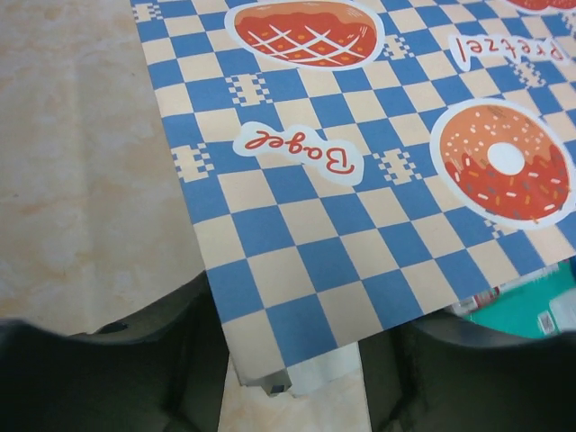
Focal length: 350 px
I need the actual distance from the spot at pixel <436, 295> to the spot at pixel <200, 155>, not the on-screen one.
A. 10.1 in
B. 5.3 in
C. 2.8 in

C

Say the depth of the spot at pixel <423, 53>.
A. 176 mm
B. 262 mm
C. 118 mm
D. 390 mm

C

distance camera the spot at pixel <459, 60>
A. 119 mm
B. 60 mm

A

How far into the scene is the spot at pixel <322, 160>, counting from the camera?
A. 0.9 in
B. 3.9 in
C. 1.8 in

B

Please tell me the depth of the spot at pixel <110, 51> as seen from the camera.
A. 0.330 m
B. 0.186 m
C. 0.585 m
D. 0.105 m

A

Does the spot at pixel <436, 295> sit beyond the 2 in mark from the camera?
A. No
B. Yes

B

